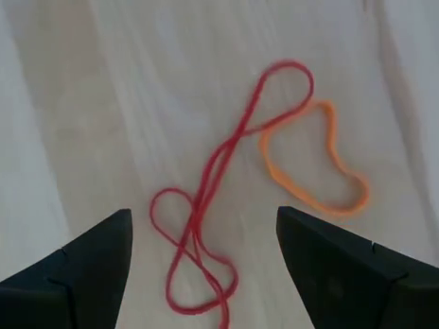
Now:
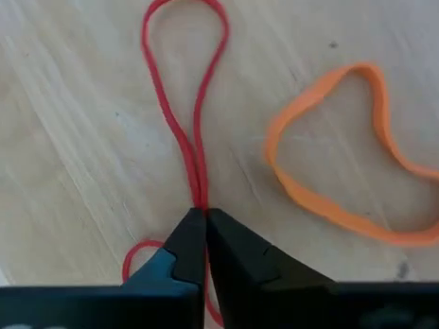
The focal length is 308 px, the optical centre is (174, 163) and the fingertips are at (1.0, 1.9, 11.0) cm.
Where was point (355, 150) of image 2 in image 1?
[313, 153]
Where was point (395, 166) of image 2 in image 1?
[334, 168]
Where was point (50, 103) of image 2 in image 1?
[126, 88]
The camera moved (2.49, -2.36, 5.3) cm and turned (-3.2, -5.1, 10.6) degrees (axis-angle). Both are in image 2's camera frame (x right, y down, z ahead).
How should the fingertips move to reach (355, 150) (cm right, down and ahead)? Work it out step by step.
In image 1: (313, 153)
Lens distortion: small
Without the rotation = (313, 153) rotated by (3.2, 5.1, -10.6) degrees = (342, 106)
Shift in y = 106 − 150 = -44 px
Pixels from centre = 106 − 163 = -57 px
Depth = (focal length × move down − pixels from centre × move ahead) / shift = (308 × (-2.36) − (-57) × 5.3) / (-44) = (-726.88 − (-302.1)) / (-44) = -424.78 / (-44) = 9.7 cm
Right of the camera = (x − centre x) × depth / focal length = (355 − 174) × 9.7 / 308 = 5.7 cm
Down from the camera = (y − centre y) × depth / focal length = (150 − 163) × 9.7 / 308 = -0.4 cm
Offset = (right, down, depth) − fingertips = (5.7, -0.4, 9.7) − (1.0, 1.9, 11.0) = (4.7, -2.3, -1.3) cm
Between the fingers? no
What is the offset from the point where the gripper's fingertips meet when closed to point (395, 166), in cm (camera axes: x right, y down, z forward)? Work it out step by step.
In image 1: (334, 168)
Lens distortion: small
Without the rotation = (334, 168) rotated by (3.2, 5.1, -10.6) degrees = (368, 117)
Shift in y = 117 − 166 = -49 px
Pixels from centre = 117 − 163 = -46 px
Depth = (focal length × move down − pixels from centre × move ahead) / shift = (308 × (-2.36) − (-46) × 5.3) / (-49) = (-726.88 − (-243.8)) / (-49) = -483.08 / (-49) = 9.9 cm
Right of the camera = (x − centre x) × depth / focal length = (395 − 174) × 9.9 / 308 = 7.1 cm
Down from the camera = (y − centre y) × depth / focal length = (166 − 163) × 9.9 / 308 = 0.1 cm
Offset = (right, down, depth) − fingertips = (7.1, 0.1, 9.9) − (1.0, 1.9, 11.0) = (6.1, -1.8, -1.1) cm
Between the fingers? no
